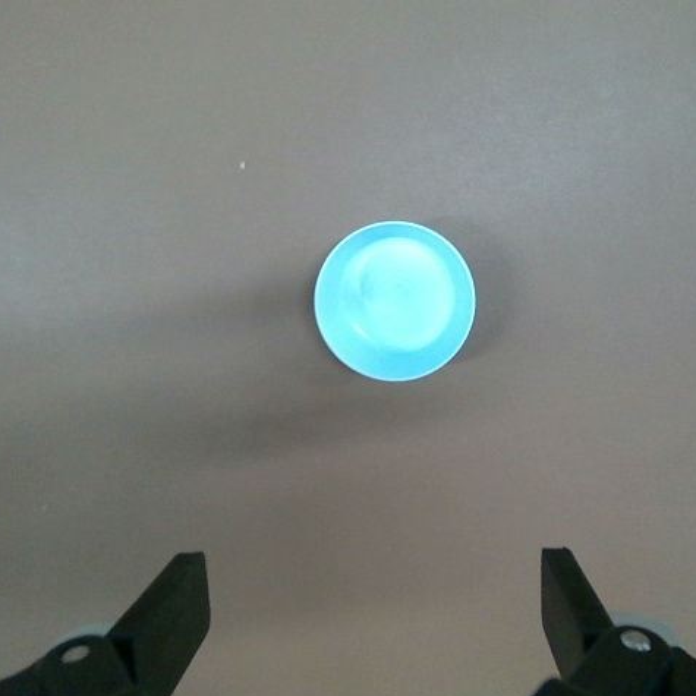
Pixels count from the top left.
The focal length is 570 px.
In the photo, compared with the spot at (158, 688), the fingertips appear higher.
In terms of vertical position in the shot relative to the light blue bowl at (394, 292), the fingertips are further down.
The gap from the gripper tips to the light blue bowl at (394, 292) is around 12.5 inches.
